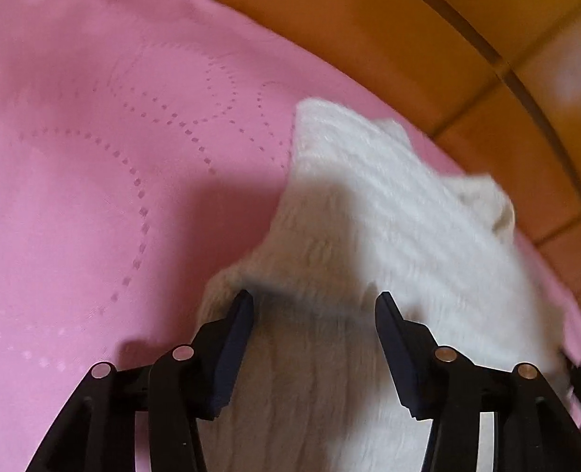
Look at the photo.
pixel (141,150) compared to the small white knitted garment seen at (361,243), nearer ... pixel (141,150)
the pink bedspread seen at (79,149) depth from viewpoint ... 0.115 meters
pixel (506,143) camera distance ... 0.331 meters
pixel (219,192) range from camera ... 0.146 meters
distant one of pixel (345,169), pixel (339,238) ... pixel (345,169)
